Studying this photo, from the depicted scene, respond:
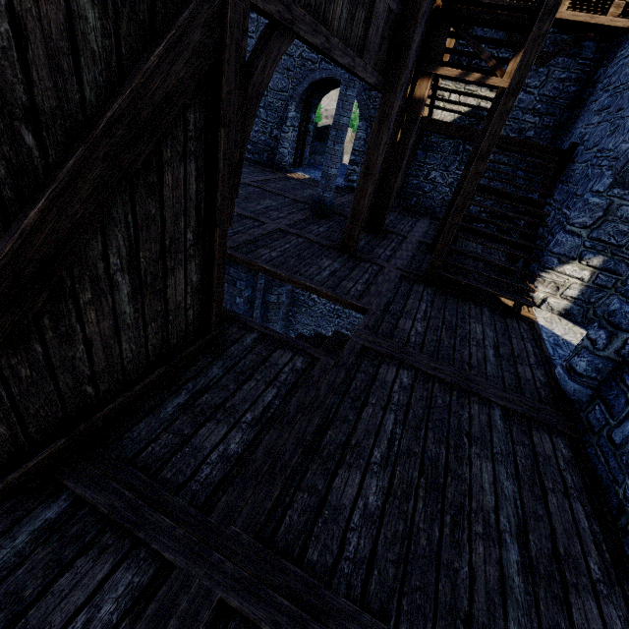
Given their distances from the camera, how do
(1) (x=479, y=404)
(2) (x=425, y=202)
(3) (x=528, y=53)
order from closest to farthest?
(1) (x=479, y=404) → (3) (x=528, y=53) → (2) (x=425, y=202)

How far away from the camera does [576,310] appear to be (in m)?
6.41

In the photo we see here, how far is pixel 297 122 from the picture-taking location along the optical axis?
13.5 m

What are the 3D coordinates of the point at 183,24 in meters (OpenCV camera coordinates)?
(-0.75, -1.66, 1.79)

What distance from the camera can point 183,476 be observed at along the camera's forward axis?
7.85 ft

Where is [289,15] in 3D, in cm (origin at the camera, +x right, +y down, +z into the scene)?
(-20, -243, 255)

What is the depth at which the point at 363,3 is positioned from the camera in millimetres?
3670

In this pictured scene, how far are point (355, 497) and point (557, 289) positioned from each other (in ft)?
20.8

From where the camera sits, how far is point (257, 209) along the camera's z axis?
8414 mm

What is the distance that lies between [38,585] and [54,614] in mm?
192

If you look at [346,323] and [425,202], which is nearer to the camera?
[425,202]

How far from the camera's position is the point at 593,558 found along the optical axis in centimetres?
253

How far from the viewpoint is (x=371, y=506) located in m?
2.50

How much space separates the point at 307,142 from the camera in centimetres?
1507

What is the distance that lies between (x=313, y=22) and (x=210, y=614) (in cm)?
454

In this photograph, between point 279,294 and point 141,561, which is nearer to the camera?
point 141,561

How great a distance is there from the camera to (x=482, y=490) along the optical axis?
2.83 m

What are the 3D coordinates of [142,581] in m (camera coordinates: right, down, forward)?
(-1.00, 1.56, 1.84)

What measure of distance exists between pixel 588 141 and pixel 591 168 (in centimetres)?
161

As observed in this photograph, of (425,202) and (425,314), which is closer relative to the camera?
(425,314)

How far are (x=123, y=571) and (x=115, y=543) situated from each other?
0.58 feet

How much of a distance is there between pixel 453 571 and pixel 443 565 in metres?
0.07

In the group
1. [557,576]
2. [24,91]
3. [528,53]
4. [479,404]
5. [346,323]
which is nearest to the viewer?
[24,91]
